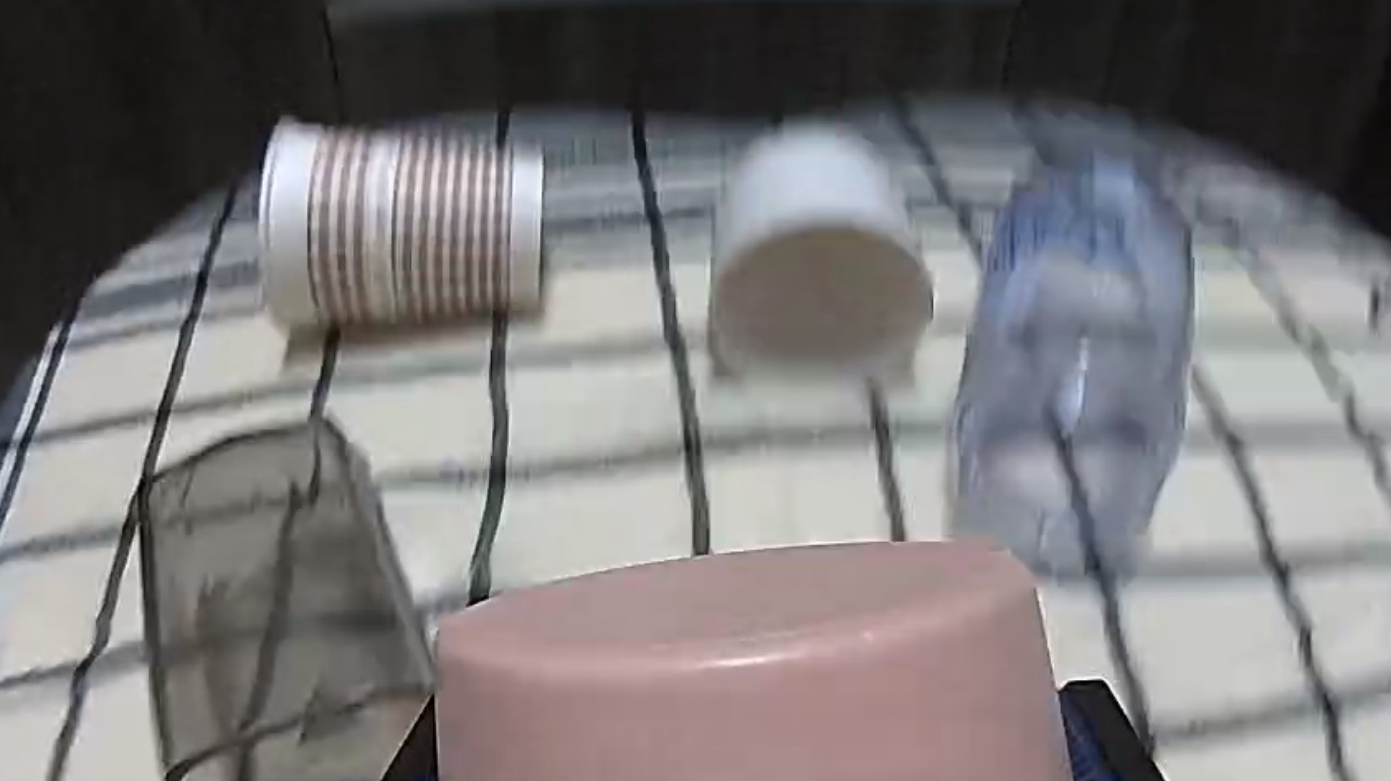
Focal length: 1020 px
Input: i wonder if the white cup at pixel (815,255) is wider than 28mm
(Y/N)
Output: Y
